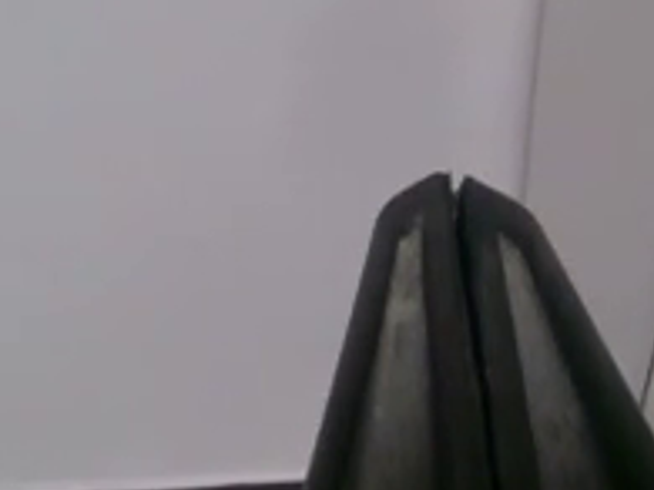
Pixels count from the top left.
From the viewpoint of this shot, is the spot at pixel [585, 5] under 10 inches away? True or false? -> false
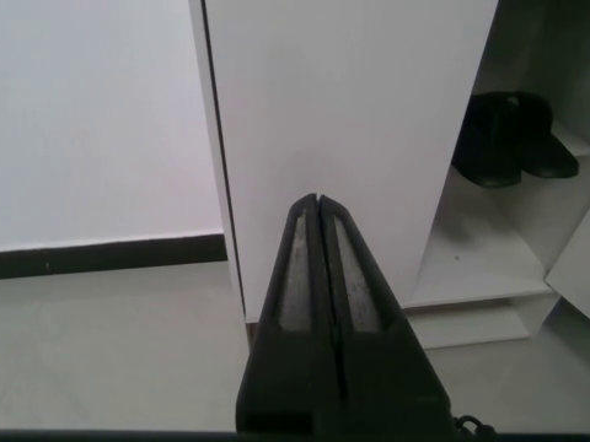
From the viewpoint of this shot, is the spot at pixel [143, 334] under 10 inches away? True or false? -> false
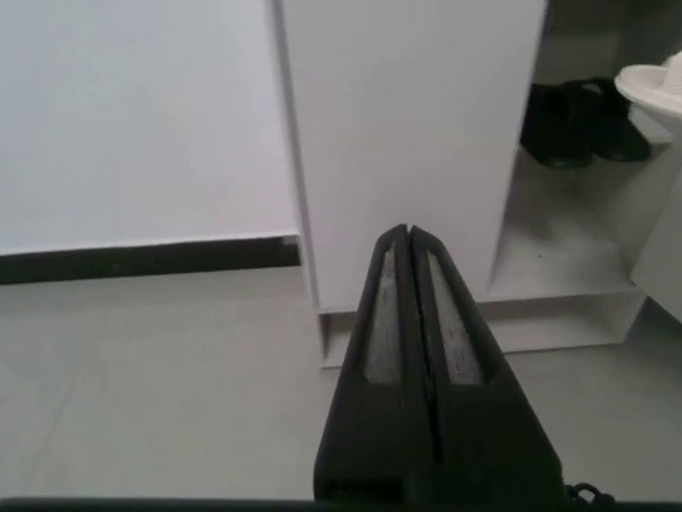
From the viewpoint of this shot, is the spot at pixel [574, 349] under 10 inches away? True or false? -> false
